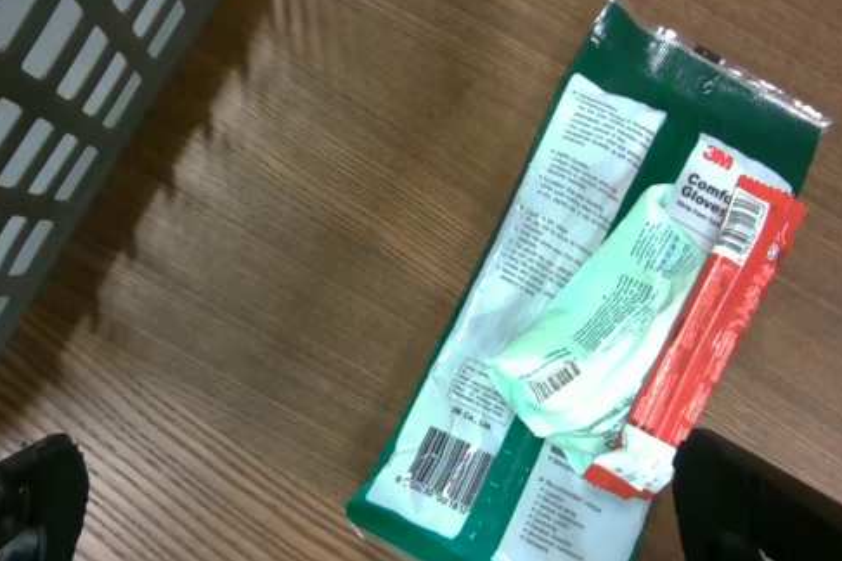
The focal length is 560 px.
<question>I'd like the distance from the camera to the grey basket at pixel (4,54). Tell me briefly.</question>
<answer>The camera is 16.8cm from the grey basket at pixel (4,54).</answer>
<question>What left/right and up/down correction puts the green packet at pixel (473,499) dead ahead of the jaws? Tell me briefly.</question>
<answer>4.4cm right and 14.7cm down in the end effector's frame.</answer>
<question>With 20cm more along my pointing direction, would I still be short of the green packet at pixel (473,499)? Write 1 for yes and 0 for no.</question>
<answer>0</answer>
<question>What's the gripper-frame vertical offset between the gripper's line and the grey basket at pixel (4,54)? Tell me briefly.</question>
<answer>That's 5.6cm up, gripper frame.</answer>
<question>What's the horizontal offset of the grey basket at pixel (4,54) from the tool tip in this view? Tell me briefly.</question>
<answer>My estimate is 11.4cm left.</answer>
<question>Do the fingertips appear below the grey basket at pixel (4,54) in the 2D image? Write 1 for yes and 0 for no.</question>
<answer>1.</answer>
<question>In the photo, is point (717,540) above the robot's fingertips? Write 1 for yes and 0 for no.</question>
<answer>0.</answer>
